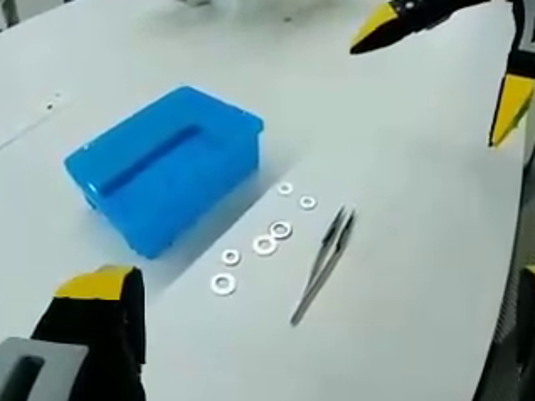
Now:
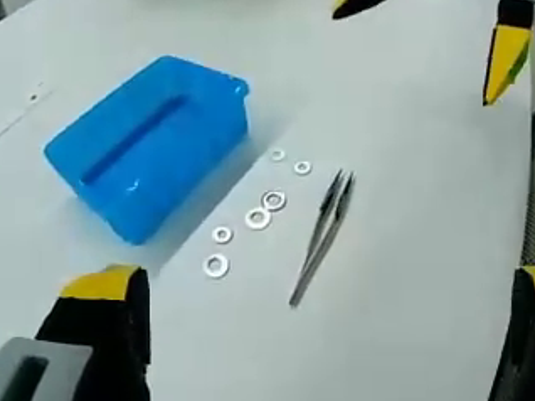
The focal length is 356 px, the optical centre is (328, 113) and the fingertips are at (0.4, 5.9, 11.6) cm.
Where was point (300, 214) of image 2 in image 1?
[304, 244]
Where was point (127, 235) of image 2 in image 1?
[140, 249]
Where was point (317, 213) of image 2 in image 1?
[319, 244]
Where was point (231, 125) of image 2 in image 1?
[243, 157]
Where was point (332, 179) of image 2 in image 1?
[335, 215]
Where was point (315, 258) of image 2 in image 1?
[316, 284]
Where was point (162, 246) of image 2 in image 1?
[173, 263]
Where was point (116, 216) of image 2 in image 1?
[131, 231]
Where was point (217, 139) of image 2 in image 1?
[230, 169]
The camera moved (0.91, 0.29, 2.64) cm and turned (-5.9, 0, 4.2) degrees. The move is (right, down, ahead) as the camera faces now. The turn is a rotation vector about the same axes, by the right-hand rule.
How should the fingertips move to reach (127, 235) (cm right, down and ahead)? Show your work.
Match in image 1: (140, 249)
Lens distortion: too large to triangulate
Estimated depth ≈ 22.1 cm
Right of the camera ≈ -14.8 cm
Down from the camera ≈ 8.9 cm
Offset = (right, down, depth) − fingertips = (-14.8, 8.9, 22.1) − (0.4, 5.9, 11.6) = (-15.2, 3.0, 10.5) cm
If I closed now, would that point be between the fingertips? no
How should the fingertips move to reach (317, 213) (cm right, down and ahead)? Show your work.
Match in image 1: (319, 244)
Lens distortion: too large to triangulate
Estimated depth ≈ 26.8 cm
Right of the camera ≈ -0.9 cm
Down from the camera ≈ 7.7 cm
Offset = (right, down, depth) − fingertips = (-0.9, 7.7, 26.8) − (0.4, 5.9, 11.6) = (-1.3, 1.8, 15.2) cm
If I closed now, would that point be between the fingertips? no
